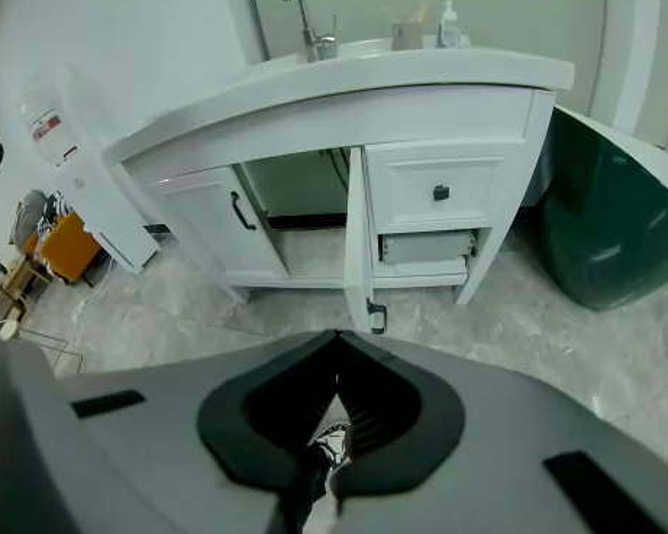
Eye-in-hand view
The z-distance from the camera to the spot at pixel column 477, row 96 is 23.3 cm.
From the look of it, the white sink cabinet seen at column 444, row 190 is 36.7 cm from the camera.
Subtracting the depth of the spot at pixel column 513, row 141 from that of the spot at pixel column 384, row 39 gives 18.5 cm.
Of the spot at pixel column 433, row 294 and the spot at pixel column 197, row 239, the camera is closer to the spot at pixel column 197, row 239.
Comparing the spot at pixel column 399, row 295 with the spot at pixel column 470, row 126, the nearer to the camera is the spot at pixel column 470, row 126.
